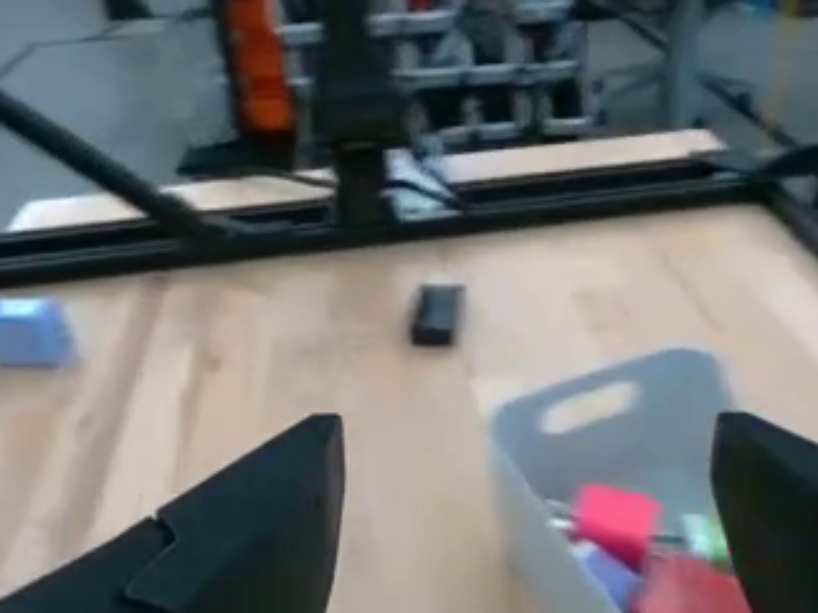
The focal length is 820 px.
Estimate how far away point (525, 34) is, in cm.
240.3
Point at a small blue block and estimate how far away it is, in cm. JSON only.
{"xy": [24, 330], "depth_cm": 59.7}
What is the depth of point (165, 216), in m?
0.71
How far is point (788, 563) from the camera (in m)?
0.09
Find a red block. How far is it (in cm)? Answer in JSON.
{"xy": [614, 515], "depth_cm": 41.0}
